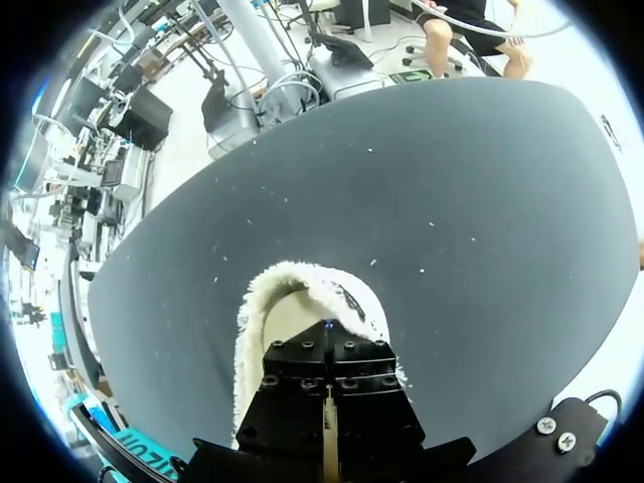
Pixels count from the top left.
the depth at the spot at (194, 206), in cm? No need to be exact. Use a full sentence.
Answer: The spot at (194, 206) lies at roughly 16 cm from the camera.
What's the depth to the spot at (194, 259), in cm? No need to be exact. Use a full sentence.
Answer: The depth of the spot at (194, 259) is 15 cm.
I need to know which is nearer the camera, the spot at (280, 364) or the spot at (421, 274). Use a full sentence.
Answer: Comparing the spot at (280, 364) with the spot at (421, 274), the nearer to the camera is the spot at (280, 364).
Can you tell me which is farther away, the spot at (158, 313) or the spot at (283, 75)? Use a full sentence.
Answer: Of the spot at (158, 313) and the spot at (283, 75), the camera is farther from the spot at (283, 75).
